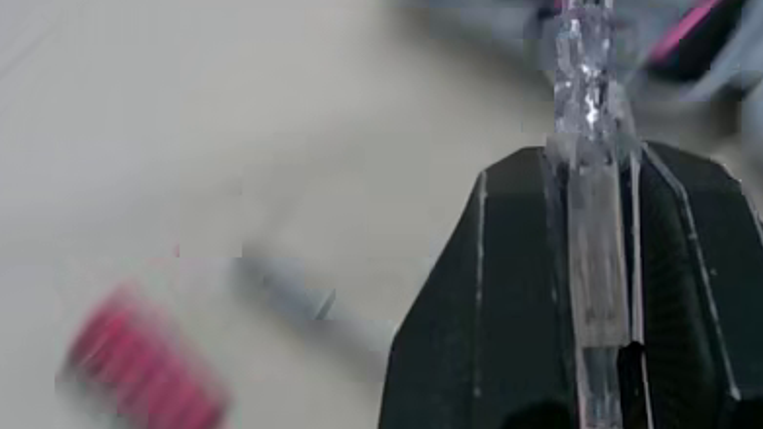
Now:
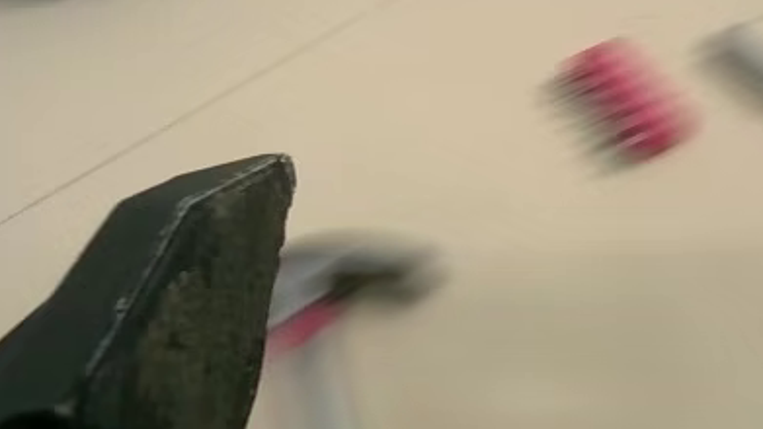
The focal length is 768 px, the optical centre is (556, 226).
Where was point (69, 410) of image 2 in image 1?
on the gripper
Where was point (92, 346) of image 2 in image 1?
on the gripper
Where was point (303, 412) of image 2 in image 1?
out of view
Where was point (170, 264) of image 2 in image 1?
on the gripper
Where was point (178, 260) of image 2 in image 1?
on the gripper
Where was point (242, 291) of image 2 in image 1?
on the gripper
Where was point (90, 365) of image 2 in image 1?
on the gripper
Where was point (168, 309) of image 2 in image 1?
on the gripper
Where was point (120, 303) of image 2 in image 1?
on the gripper
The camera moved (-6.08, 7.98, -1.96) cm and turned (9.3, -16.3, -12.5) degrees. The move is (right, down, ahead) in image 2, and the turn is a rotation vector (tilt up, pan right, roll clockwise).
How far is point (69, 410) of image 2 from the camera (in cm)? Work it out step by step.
In image 1: it moves with the camera, so can't triangulate
Estimated depth: about 5.4 cm
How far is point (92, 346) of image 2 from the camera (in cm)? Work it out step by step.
In image 1: it moves with the camera, so can't triangulate
Estimated depth: about 5.8 cm
